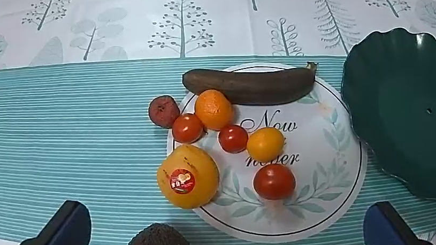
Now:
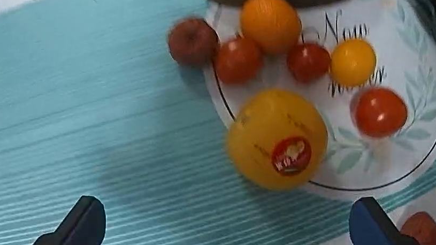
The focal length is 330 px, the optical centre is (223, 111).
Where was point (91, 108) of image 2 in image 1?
[97, 136]
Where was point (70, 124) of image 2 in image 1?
[82, 141]
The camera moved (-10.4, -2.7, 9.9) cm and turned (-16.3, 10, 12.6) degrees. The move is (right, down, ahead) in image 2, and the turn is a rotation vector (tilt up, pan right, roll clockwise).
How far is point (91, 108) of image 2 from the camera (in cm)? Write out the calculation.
Match in image 1: (97, 136)
Lens distortion: too large to triangulate
Estimated depth ≈ 20.1 cm
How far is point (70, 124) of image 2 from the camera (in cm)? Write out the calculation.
Match in image 1: (82, 141)
Lens distortion: too large to triangulate
Estimated depth ≈ 19.6 cm
